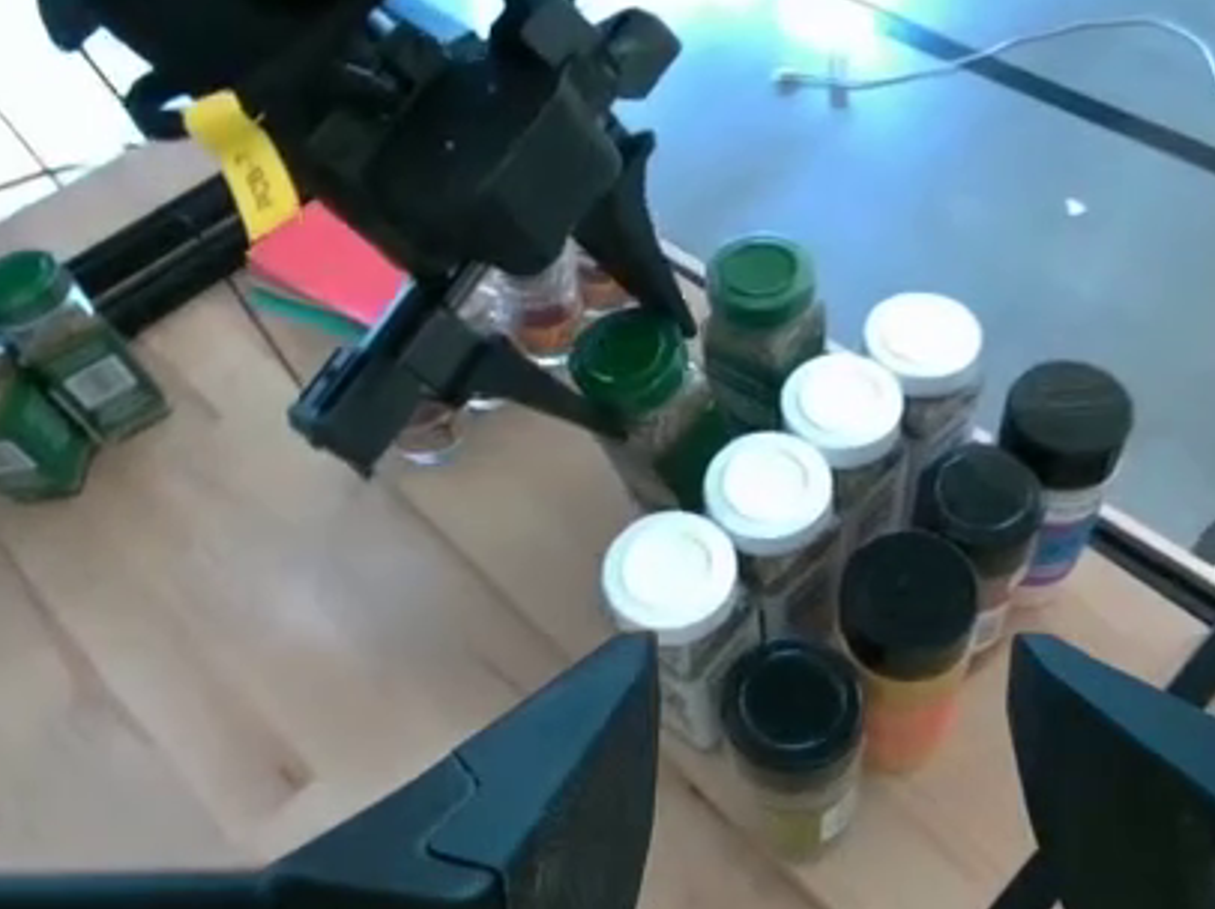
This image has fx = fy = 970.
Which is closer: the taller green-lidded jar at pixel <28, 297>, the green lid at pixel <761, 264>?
Pretty sure it's the green lid.
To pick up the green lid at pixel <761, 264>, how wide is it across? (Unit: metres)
I'd put it at 0.044 metres.
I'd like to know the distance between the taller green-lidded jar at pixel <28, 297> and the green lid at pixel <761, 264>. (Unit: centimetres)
Somewhere around 38.6 centimetres.
